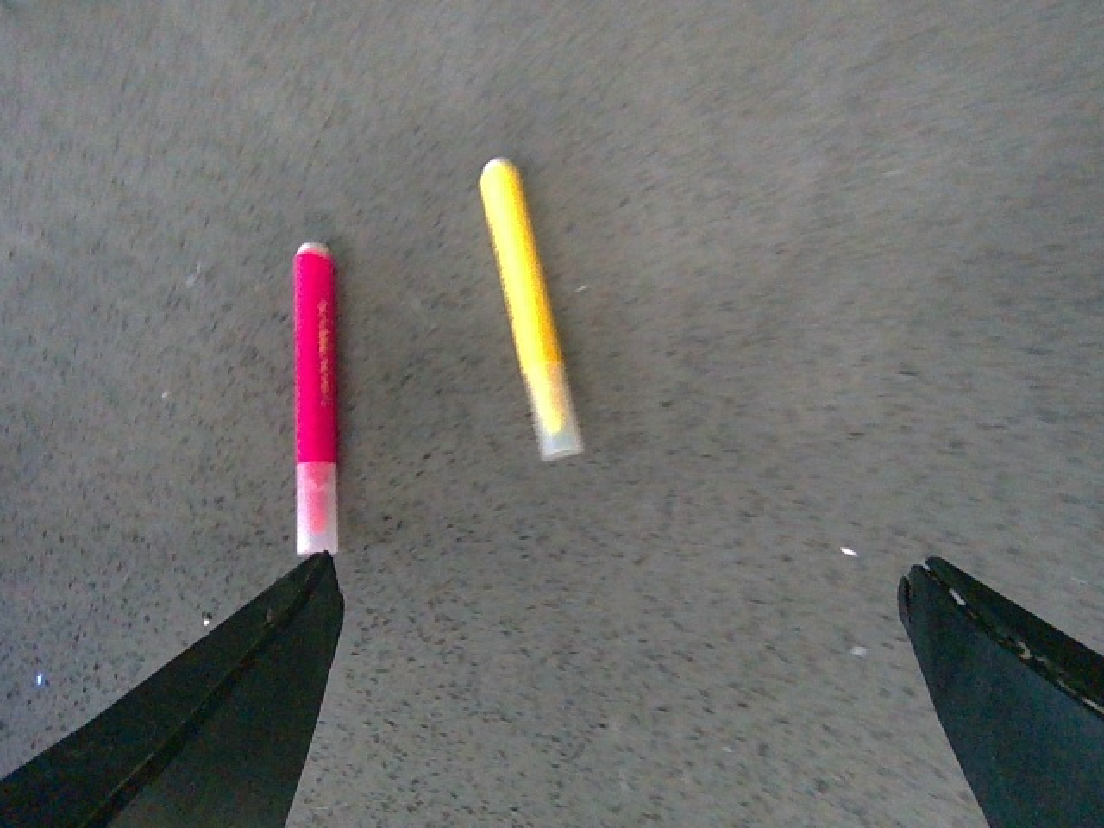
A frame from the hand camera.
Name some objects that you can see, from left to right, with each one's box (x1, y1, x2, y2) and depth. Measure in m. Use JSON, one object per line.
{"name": "pink marker", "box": [293, 242, 338, 555], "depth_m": 0.309}
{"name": "yellow marker", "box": [480, 159, 583, 461], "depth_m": 0.282}

